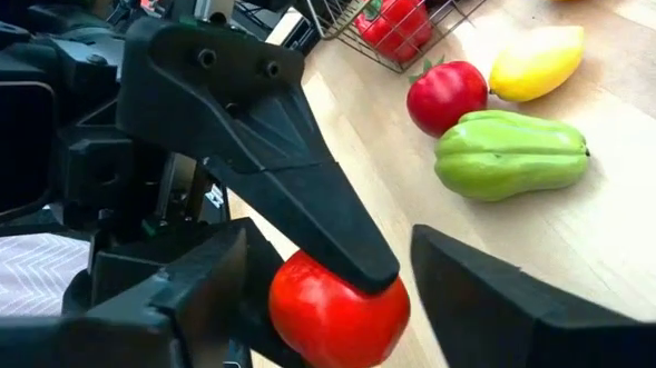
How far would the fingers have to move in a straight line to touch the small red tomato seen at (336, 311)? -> 1.1 in
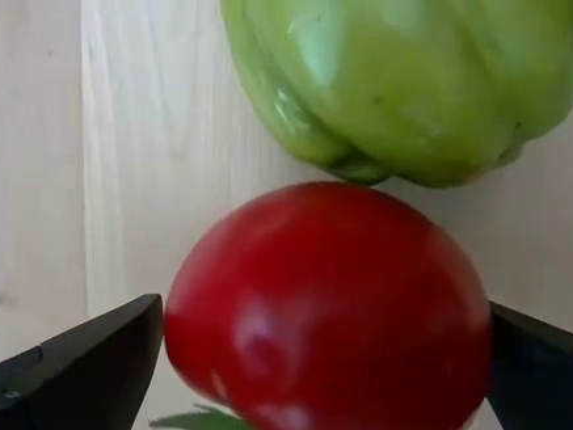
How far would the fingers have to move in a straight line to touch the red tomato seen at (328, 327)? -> 1.5 in
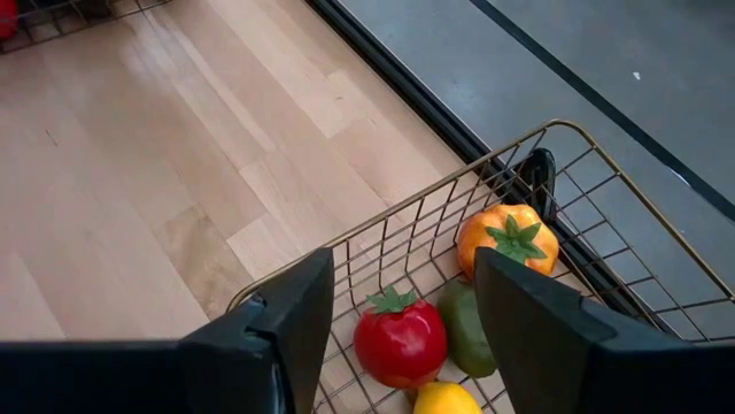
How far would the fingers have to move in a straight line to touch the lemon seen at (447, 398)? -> 8.5 in
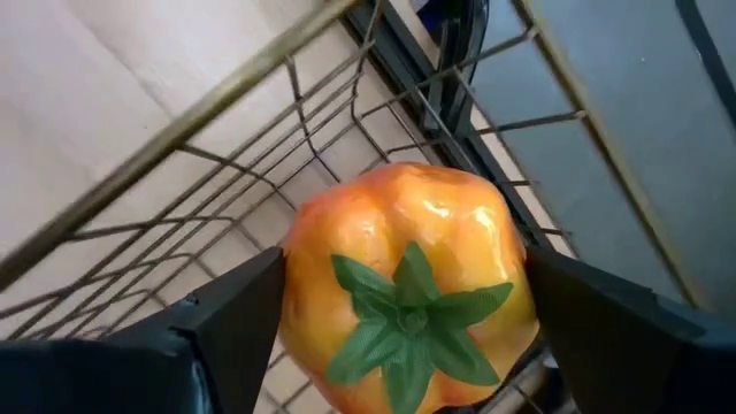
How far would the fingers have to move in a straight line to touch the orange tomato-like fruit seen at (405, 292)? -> 0.6 in
